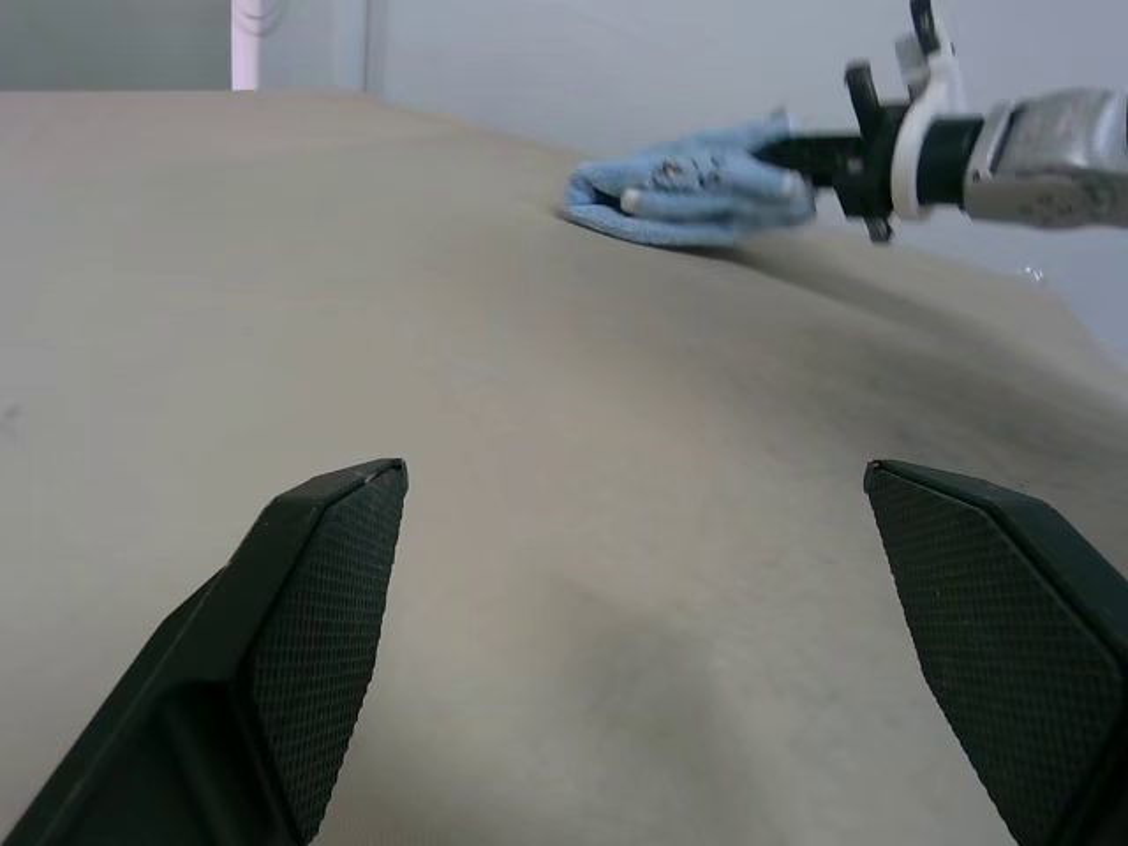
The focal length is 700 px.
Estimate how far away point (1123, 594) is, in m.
0.063
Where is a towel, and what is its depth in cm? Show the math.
Position in the image: (698, 189)
Edge pixels: (580, 224), (781, 171)
Size in the image = sqrt((781 - 580)**2 + (224 - 171)**2) = 208 px
True size ~ 13.3 cm
Depth = focal length * true size / size in the image = 700 * 13.3 / 208 = 44.8 cm
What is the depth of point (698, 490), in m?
0.217
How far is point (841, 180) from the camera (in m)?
0.407
